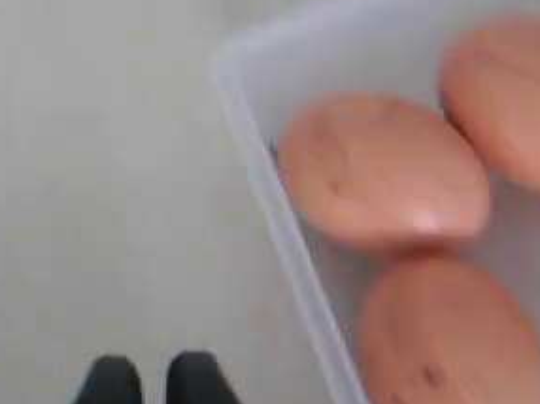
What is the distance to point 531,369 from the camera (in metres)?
0.217

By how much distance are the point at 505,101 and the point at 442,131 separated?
0.052ft

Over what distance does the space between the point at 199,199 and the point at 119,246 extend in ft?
0.093

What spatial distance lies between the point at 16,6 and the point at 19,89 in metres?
0.034

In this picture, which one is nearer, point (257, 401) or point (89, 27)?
point (257, 401)

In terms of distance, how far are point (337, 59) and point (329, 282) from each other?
72mm

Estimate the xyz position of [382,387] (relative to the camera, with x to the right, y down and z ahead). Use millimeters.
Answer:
(25, 42, 216)

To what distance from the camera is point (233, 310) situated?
0.890ft

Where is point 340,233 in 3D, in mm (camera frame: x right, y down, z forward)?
(17, 8, 231)

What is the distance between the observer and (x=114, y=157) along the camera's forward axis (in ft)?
0.960

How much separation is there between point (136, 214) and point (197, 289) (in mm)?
31

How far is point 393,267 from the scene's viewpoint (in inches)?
9.06

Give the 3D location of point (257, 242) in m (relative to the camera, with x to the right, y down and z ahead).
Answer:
(-0.004, 0.012, 0.278)

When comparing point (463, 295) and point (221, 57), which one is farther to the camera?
point (221, 57)

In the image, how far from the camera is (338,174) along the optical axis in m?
0.230

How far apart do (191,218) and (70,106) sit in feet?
0.191

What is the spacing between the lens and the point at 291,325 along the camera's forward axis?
0.269 metres

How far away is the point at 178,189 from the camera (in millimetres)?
286

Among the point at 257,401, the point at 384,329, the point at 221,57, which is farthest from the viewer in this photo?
the point at 221,57

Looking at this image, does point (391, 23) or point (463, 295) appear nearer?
point (463, 295)

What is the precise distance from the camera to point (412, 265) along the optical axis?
8.97 inches

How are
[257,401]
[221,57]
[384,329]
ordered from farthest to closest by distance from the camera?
[221,57], [257,401], [384,329]

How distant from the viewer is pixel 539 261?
0.267m
